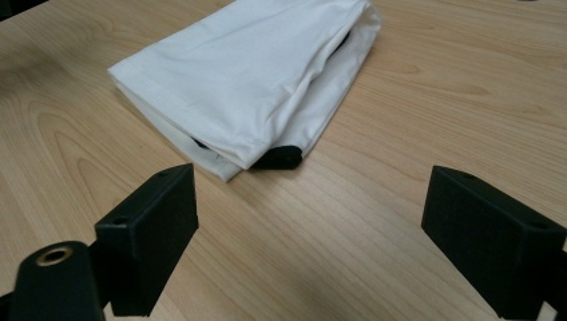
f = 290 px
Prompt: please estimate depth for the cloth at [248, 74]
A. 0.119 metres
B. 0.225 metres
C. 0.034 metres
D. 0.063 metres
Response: B

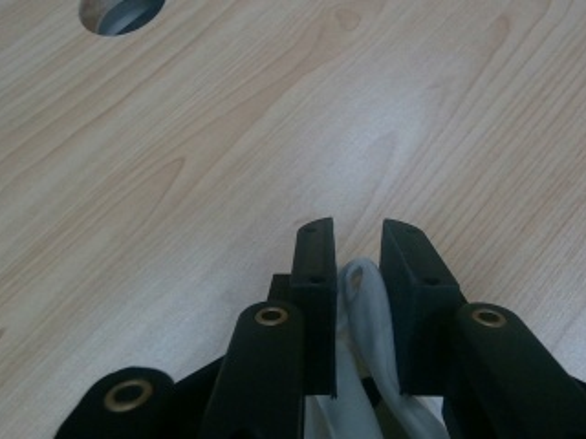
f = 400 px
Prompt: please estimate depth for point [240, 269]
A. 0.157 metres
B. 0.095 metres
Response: A

